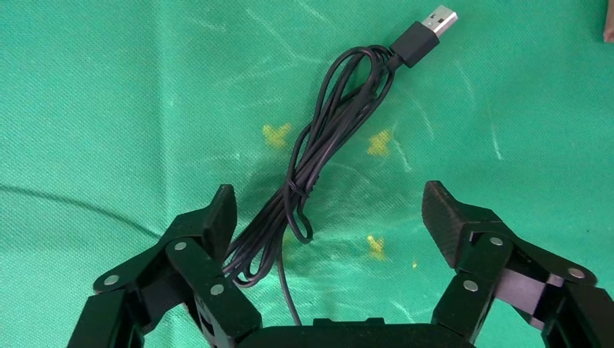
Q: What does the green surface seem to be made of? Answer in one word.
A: Fabric
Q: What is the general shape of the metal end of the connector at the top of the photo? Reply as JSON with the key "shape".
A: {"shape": "rectangular"}
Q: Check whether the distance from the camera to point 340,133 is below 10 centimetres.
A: No
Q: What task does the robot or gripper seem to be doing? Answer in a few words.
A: Picking up a cable
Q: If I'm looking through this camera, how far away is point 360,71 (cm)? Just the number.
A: 16.5
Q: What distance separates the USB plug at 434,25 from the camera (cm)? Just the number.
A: 15.6
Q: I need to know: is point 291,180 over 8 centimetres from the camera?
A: Yes
